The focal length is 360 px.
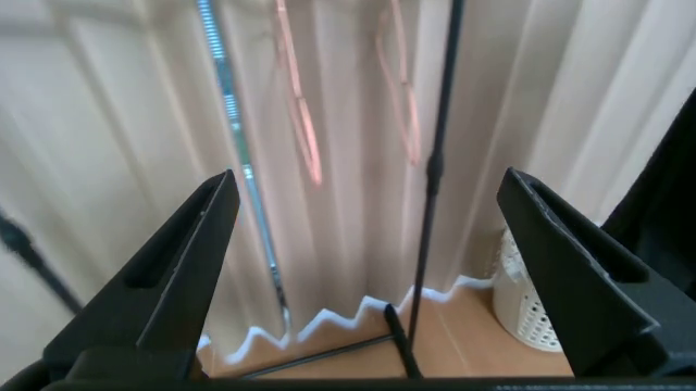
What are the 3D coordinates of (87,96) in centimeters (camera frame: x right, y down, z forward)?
(-48.1, -18.6, 66.2)

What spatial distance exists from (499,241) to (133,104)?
1.194 m

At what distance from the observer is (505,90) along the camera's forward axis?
84.6 cm

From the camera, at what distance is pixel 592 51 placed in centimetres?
84.7

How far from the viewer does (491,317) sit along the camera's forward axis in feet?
4.436

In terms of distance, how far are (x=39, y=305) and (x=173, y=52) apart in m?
0.821

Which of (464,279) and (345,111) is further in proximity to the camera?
(464,279)

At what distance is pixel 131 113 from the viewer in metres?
0.674

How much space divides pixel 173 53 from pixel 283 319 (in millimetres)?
908

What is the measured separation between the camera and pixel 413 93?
79.4 cm

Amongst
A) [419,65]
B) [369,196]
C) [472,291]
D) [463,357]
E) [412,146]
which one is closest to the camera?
[419,65]

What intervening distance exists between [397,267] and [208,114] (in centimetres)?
79.1

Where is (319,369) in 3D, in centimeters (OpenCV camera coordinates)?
(-8.8, 60.5, 122.9)

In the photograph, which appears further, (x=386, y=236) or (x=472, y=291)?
(x=472, y=291)

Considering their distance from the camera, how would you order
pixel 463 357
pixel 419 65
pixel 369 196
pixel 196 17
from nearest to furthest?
pixel 196 17 < pixel 419 65 < pixel 369 196 < pixel 463 357

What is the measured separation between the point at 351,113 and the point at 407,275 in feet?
2.246

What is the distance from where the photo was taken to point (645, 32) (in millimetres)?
842

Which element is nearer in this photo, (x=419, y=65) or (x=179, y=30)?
(x=179, y=30)

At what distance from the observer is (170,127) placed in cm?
74.4

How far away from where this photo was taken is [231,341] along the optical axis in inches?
48.74

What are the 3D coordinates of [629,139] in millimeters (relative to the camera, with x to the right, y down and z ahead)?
(879, -172, 1090)

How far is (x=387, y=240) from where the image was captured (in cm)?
114.4

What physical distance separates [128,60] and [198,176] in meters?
0.296
